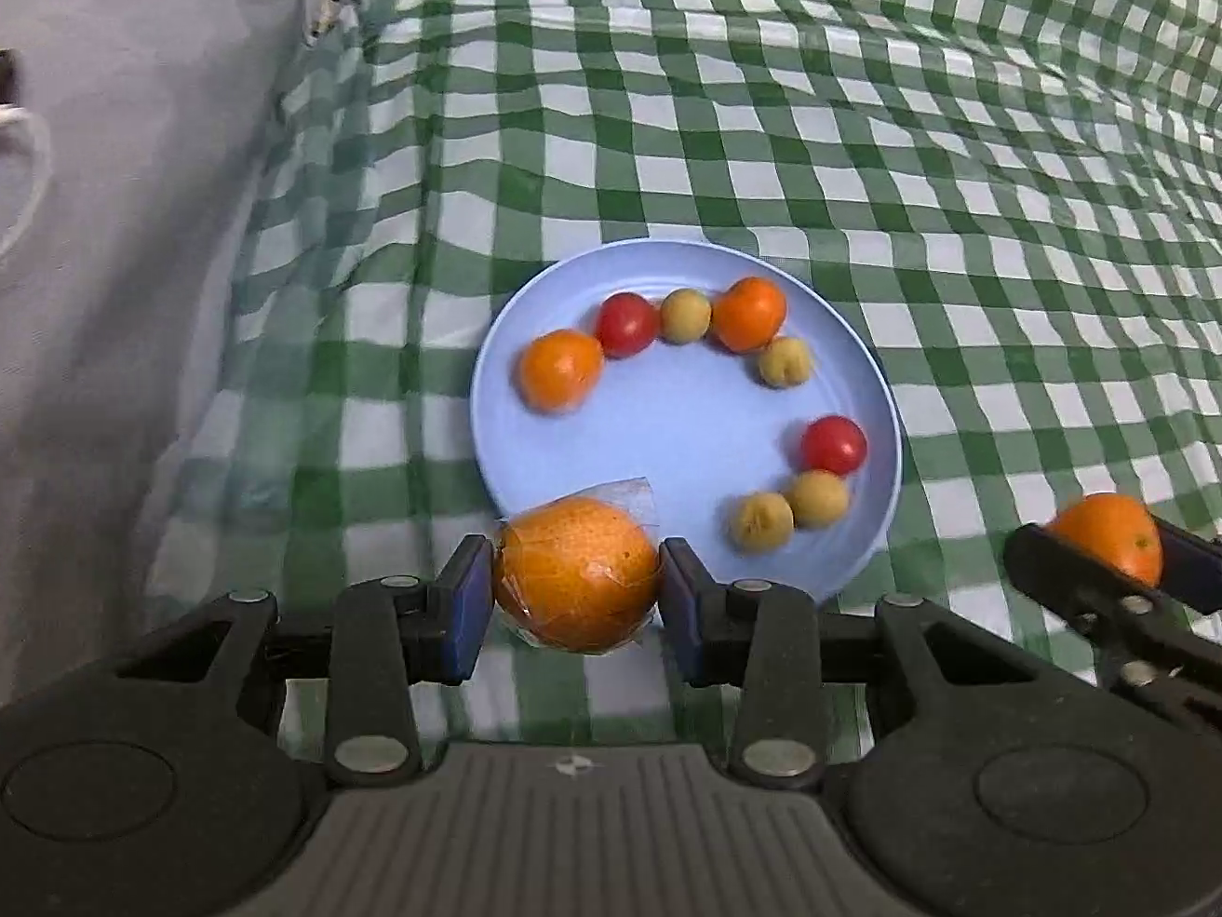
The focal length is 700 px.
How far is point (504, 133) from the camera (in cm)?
38.9
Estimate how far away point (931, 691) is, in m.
0.067
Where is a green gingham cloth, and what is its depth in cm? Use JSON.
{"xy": [988, 51], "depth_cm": 54.7}
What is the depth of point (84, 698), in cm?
5.7
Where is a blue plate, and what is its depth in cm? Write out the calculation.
Position in the image: (689, 421)
Endpoints: (484, 341), (901, 468)
Apparent span = √((901 - 484)² + (468 - 341)²) = 436 px
Physical span ≈ 19.8 cm
Distance from the camera = focal length × physical span / apparent span = 700 × 19.8 / 436 = 31.8 cm
